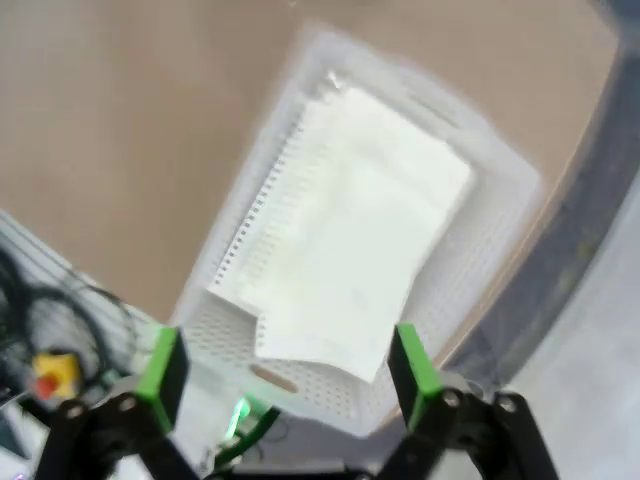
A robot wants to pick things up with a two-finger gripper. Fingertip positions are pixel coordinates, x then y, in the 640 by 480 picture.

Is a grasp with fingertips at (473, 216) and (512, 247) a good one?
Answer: Yes

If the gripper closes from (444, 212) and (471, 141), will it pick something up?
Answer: No

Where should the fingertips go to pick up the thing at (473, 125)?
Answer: [[452, 160], [514, 134]]

